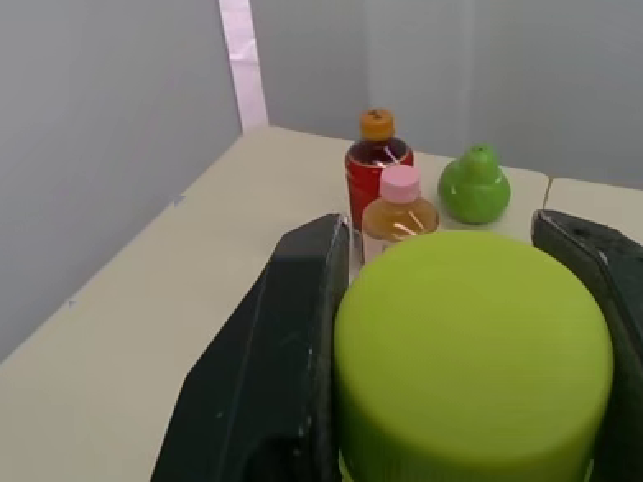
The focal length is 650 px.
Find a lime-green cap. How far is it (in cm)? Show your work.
Location: (472, 382)
Opposite edges: (339, 397), (609, 397)
Size in the image = 609 - 339 = 270 px
Real size ≈ 2.8 cm
Depth = focal length · real size / size in the image = 650 · 2.8 / 270 = 6.7 cm
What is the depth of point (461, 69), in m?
0.97
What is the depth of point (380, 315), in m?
0.07
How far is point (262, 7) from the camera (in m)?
0.95
